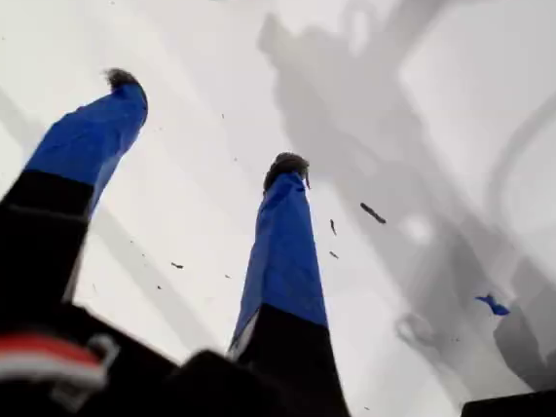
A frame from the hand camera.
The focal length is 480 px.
(1) If you stretched a string from the surface at (533, 175) straight to the surface at (426, 114), how long would it be, in mm? Digits only.
Solution: 52
(2) Measure the surface at (517, 260) to the surface at (509, 91), straight line. Measure in mm. Digits only.
Solution: 74
(3) At what distance from the camera does the surface at (426, 114) appear, in mm? Digits only.
Solution: 222
